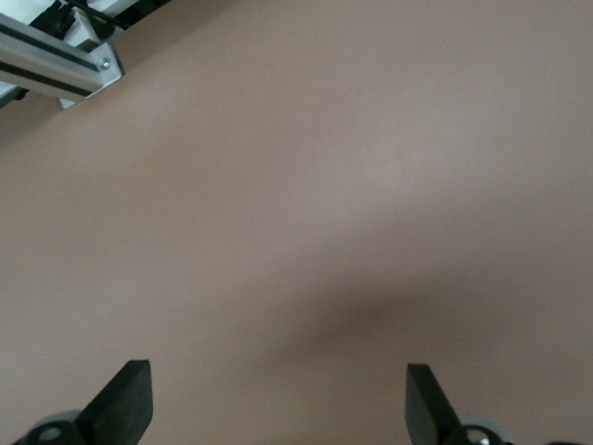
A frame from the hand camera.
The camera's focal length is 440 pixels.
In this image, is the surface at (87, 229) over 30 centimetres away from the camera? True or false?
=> True
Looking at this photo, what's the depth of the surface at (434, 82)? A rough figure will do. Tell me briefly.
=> It's about 39 centimetres away.
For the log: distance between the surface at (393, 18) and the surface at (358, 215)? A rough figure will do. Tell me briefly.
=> 18 centimetres or so.
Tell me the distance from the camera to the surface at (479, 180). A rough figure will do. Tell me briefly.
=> It's about 38 centimetres away.
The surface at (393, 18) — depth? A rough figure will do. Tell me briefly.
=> Around 39 centimetres.
